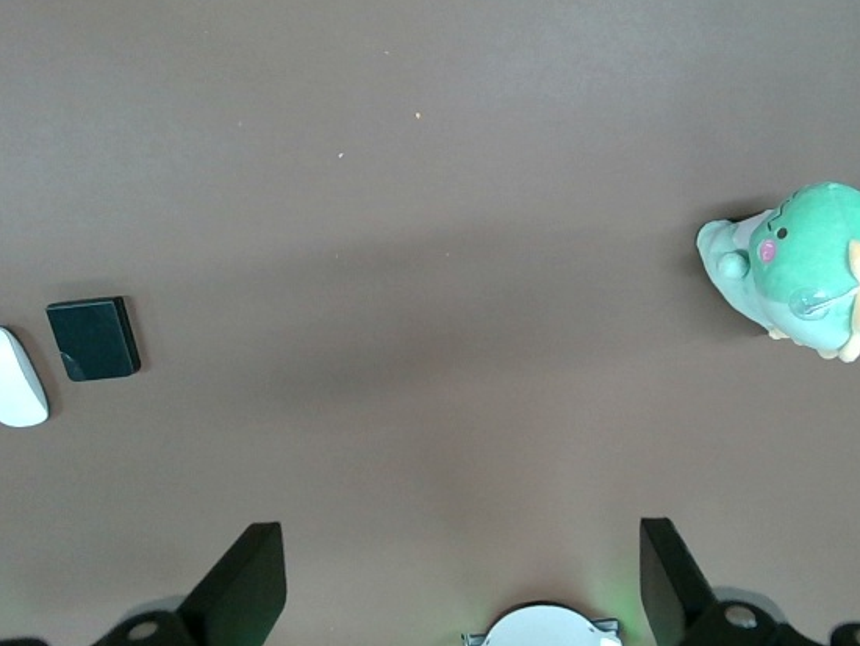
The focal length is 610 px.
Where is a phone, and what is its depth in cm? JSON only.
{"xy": [94, 340], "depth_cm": 61.1}
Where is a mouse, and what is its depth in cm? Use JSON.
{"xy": [19, 377], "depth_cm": 62.7}
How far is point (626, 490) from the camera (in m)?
0.666
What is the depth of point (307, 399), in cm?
64.3
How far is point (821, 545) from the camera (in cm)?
68.1
